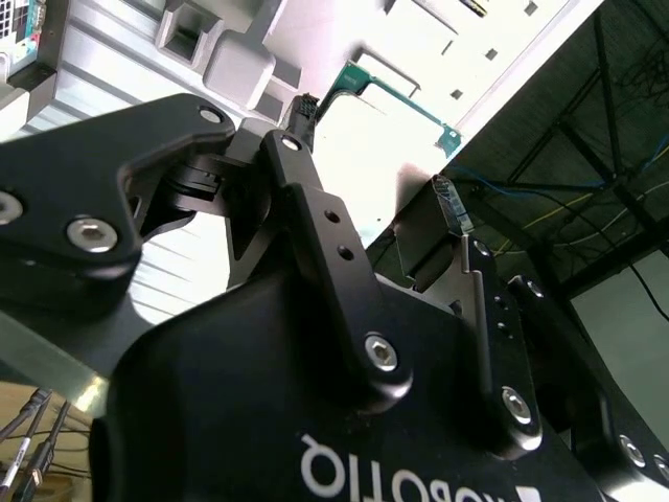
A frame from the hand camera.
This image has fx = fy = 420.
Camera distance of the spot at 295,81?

It's about 322 mm away.

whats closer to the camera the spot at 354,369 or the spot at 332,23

The spot at 354,369 is closer to the camera.

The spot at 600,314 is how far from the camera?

I'd estimate 1257 mm.

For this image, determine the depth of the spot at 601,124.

I'd say 1233 mm.

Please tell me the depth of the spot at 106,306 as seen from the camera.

Roughly 64 mm.

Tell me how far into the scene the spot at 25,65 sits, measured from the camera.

Maybe 315 mm.

